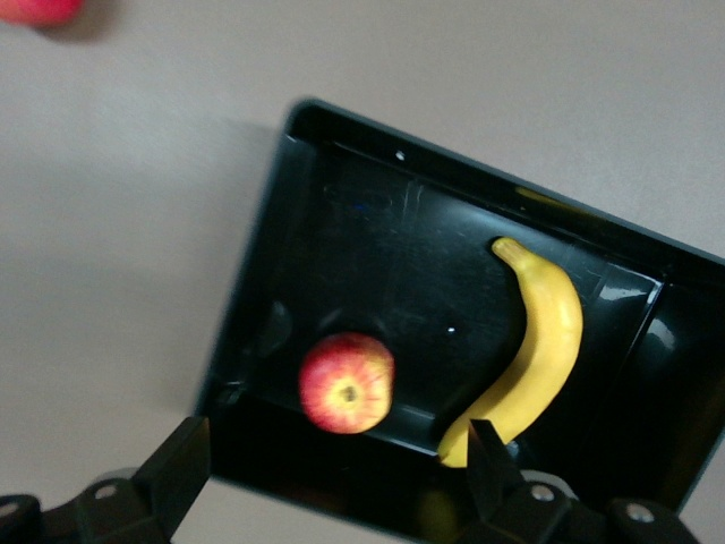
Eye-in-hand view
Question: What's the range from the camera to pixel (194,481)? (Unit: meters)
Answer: 0.138 meters

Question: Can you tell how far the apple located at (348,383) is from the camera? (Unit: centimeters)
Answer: 30.3 centimeters

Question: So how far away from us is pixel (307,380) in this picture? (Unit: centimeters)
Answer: 30.8 centimeters

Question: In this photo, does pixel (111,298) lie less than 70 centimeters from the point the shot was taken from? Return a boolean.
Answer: True

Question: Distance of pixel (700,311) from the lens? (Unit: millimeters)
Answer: 317 millimeters

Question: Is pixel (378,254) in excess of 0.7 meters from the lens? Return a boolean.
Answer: False

